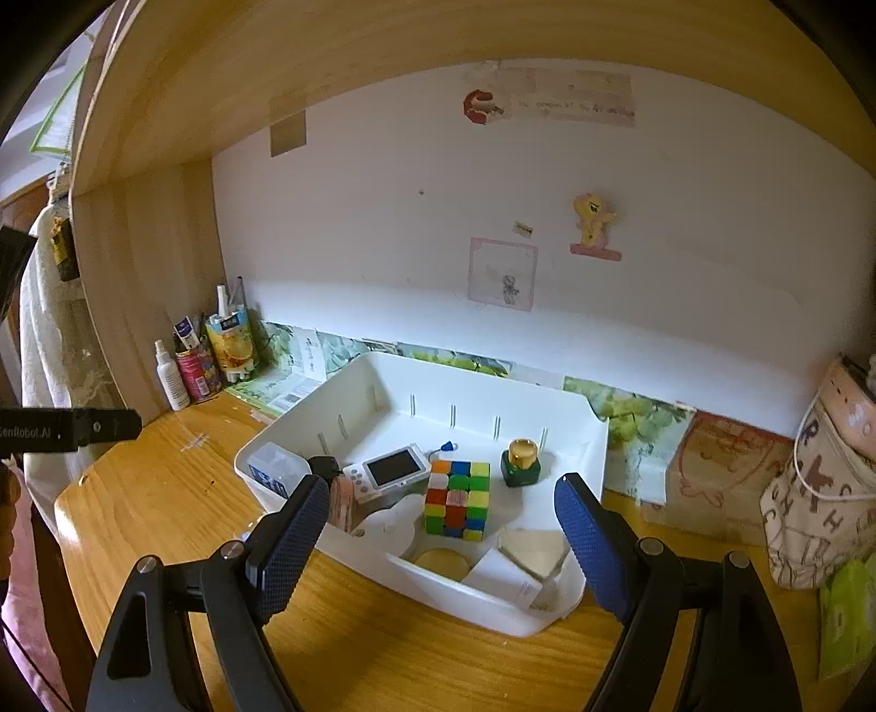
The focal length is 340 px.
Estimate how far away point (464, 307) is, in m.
0.37
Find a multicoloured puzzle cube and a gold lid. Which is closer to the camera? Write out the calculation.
Multicoloured puzzle cube: at (457, 498), depth ≈ 28.0 cm
Gold lid: at (521, 451), depth ≈ 34.3 cm
Compare the depths: 28.0 < 34.3
Closer: multicoloured puzzle cube
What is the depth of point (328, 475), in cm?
33.8
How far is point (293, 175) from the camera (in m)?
0.38
